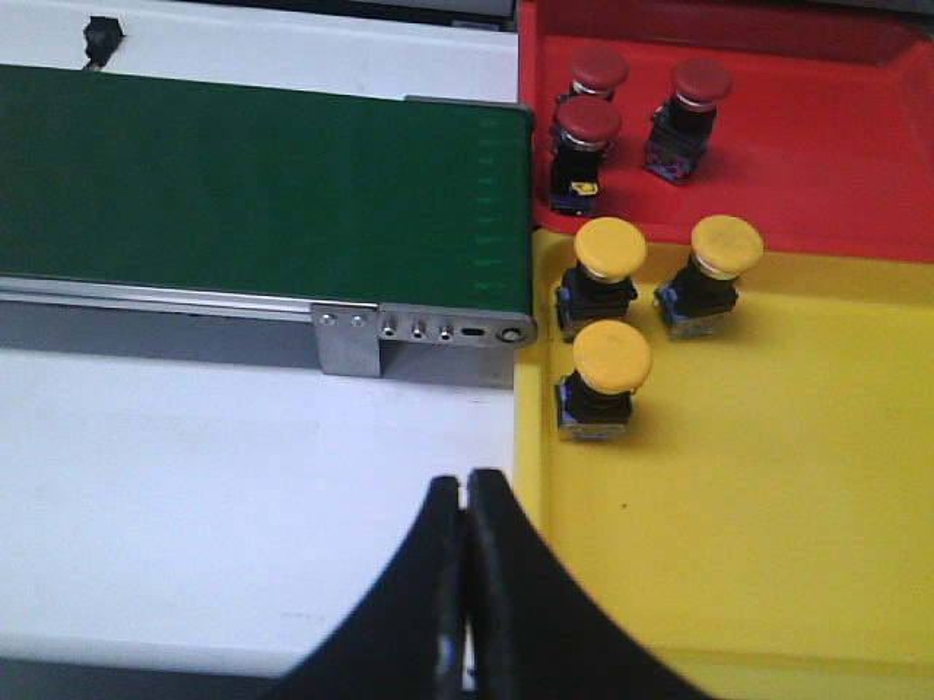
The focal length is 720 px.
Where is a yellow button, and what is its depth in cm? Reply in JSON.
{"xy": [610, 350], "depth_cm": 33.9}
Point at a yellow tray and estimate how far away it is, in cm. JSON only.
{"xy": [750, 531], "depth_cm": 37.1}
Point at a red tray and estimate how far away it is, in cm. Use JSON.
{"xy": [822, 153], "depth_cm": 52.9}
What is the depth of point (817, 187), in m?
0.509
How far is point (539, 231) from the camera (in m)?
0.440
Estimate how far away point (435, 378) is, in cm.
41.4
